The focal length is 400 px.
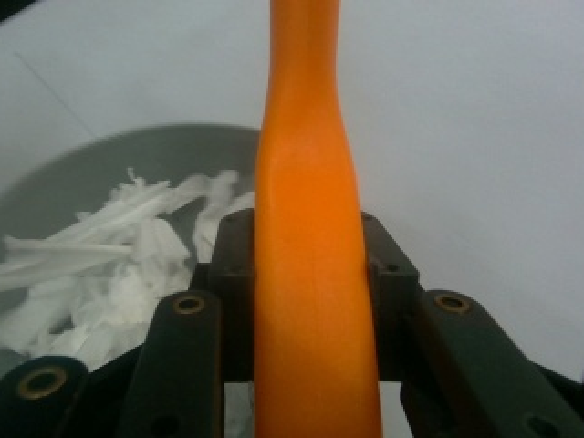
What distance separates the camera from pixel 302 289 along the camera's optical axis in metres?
0.076

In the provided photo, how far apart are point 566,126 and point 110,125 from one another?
232 mm

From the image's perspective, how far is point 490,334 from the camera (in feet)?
0.213

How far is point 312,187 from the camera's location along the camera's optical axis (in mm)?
87

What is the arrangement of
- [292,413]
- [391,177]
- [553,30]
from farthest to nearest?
1. [553,30]
2. [391,177]
3. [292,413]

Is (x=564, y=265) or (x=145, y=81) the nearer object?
(x=564, y=265)

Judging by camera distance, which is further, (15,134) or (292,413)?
(15,134)

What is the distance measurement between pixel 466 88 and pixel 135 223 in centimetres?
17.5

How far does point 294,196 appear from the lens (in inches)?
3.37

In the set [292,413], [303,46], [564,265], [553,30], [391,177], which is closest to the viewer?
[292,413]

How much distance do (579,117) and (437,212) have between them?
0.083 m

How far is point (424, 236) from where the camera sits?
169mm

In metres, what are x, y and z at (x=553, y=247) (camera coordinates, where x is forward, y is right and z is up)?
(0.161, 0.101, -0.011)

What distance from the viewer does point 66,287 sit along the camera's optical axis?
16.7cm

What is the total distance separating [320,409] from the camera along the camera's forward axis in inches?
2.68

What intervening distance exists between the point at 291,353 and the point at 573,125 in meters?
0.185

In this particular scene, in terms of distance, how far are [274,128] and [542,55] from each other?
7.36 inches

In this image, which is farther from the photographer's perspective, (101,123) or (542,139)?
(101,123)

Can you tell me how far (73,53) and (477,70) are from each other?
0.251 meters

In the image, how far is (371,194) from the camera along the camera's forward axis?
18.1 cm

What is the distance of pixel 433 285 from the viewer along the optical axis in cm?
15.8

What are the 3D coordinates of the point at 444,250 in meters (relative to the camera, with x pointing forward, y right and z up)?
(0.165, 0.061, -0.013)

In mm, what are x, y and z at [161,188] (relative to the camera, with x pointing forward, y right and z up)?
(182, -61, 14)
